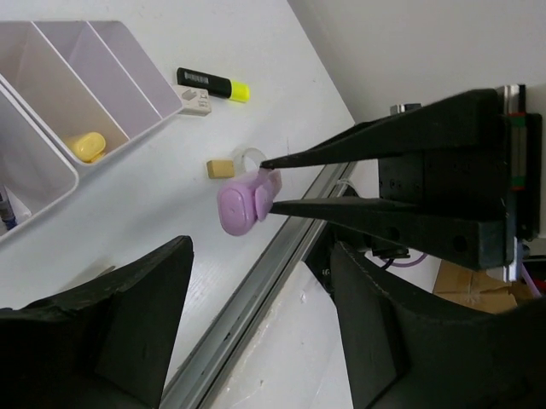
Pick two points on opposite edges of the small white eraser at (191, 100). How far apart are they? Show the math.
Physical size: about 3.3 cm
Opposite edges: (190, 114), (193, 88)
Apparent size = sqrt((193 - 190)^2 + (114 - 88)^2) = 26 px
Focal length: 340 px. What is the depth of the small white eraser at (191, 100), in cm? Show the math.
Distance = focal length * physical size / apparent size = 340 * 3.3 / 26 = 43.2 cm
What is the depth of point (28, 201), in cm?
24.7
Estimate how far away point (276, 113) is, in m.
0.53
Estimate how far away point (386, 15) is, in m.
0.60
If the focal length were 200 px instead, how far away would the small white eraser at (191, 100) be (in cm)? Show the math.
Distance = focal length * physical size / apparent size = 200 * 3.3 / 26 = 25.4 cm
